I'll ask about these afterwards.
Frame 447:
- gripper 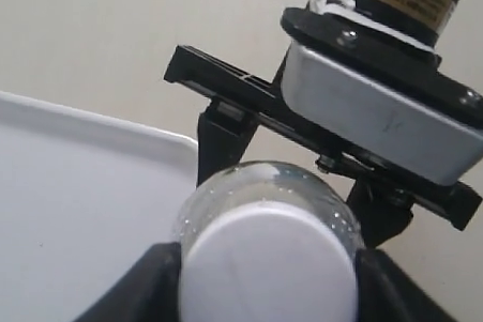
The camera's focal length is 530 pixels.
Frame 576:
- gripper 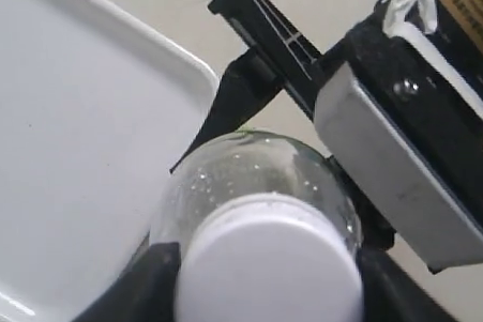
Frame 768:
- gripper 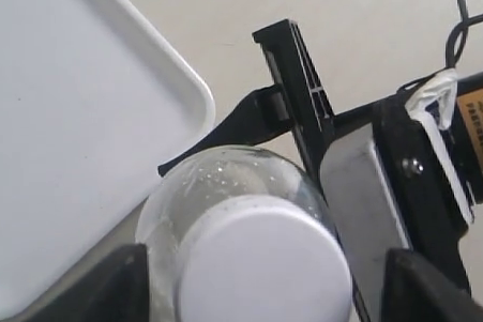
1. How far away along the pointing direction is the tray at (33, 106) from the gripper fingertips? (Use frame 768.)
217 millimeters.
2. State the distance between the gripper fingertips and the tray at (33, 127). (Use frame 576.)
257 millimeters.
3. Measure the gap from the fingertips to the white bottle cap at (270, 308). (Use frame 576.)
21 millimeters.
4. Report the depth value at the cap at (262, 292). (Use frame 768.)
117 millimeters.
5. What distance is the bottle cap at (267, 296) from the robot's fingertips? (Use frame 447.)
21 millimeters.
